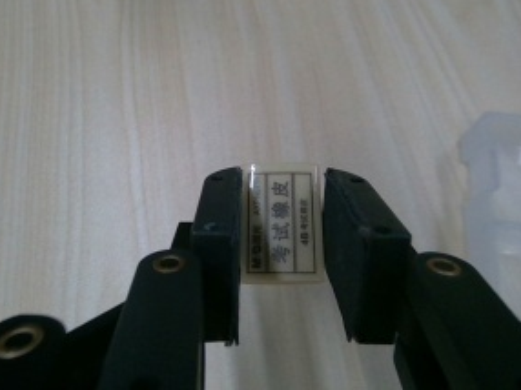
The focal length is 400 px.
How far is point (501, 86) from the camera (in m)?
0.17
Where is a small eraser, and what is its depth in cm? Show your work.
Location: (283, 252)
Opposite edges: (282, 164), (282, 283)
Size in pixels = 283 - 164 = 119 px
Physical size ≈ 2.7 cm
Distance from the camera = focal length × physical size / size in pixels = 400 × 2.7 / 119 = 9.1 cm
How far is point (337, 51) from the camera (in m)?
0.18
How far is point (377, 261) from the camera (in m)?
0.07
